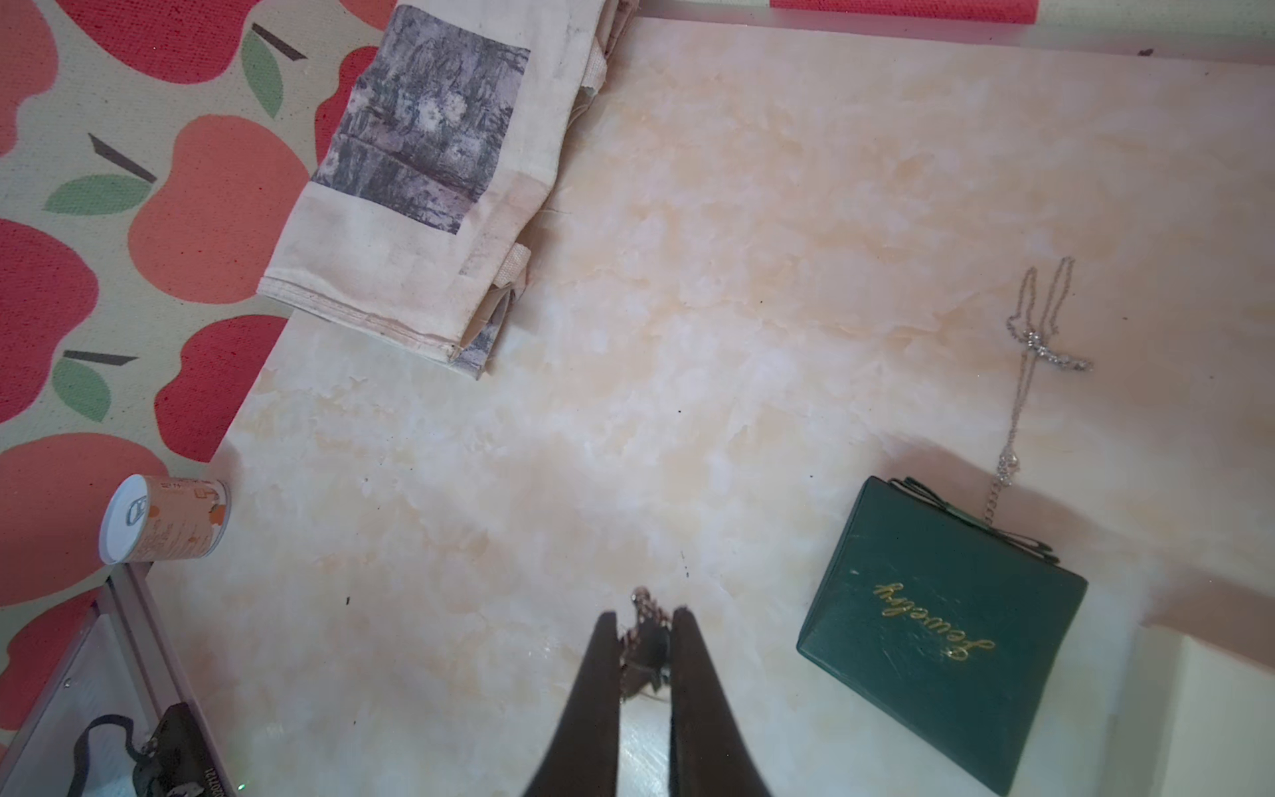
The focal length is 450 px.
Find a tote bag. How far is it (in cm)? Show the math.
Location: (443, 174)
Edge pixels: (346, 108), (549, 191)
Apparent size = √((549 − 346)² + (191 − 108)²) = 219 px
Real size ≈ 17.9 cm
Depth = focal length × real size ÷ apparent size = 450 × 17.9 ÷ 219 = 36.8 cm
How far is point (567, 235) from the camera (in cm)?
36.9
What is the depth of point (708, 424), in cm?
28.6
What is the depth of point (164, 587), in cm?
46.3
